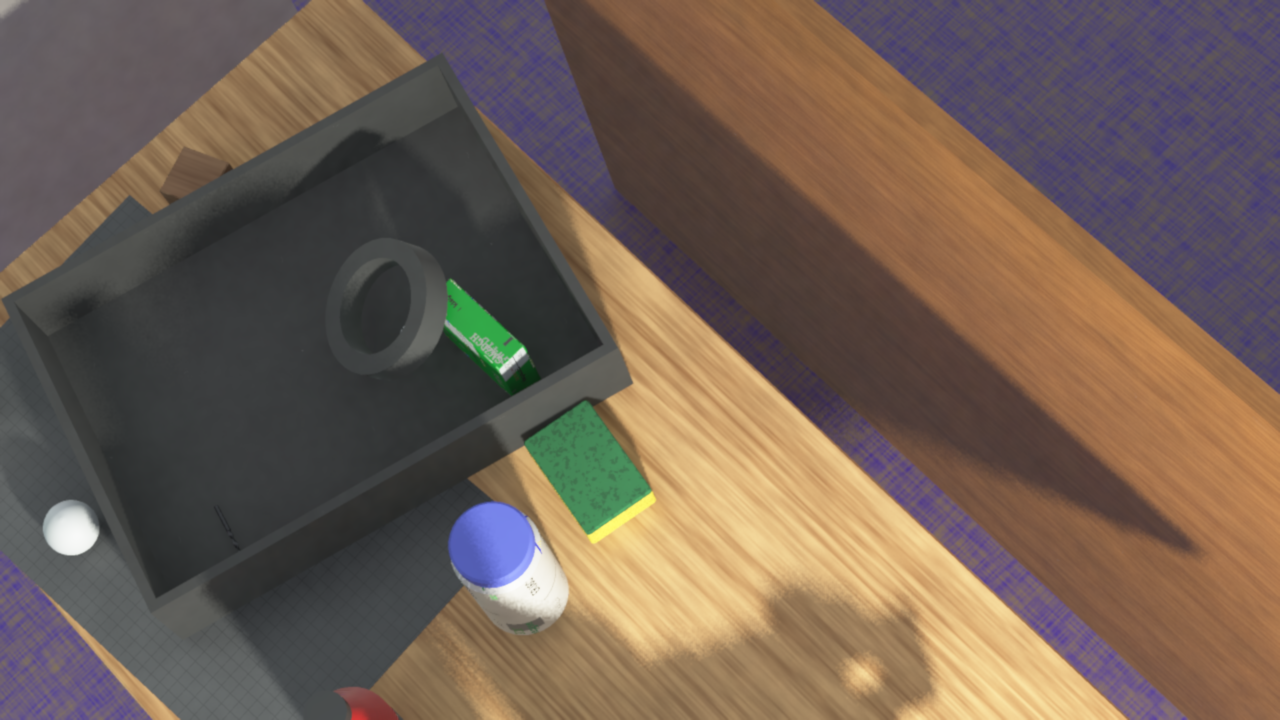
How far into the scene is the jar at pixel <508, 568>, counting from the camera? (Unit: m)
1.76 m.
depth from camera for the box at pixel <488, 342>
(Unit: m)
1.89 m.
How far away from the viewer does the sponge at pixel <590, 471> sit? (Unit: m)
1.89 m.
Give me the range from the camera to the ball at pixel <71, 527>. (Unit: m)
1.92 m.
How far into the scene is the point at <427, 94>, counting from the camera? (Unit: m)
2.01 m.
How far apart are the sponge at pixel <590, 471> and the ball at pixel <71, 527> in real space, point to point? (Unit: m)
0.41 m.
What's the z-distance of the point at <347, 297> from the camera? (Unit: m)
1.94 m.
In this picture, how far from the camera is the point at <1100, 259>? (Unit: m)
1.73 m.
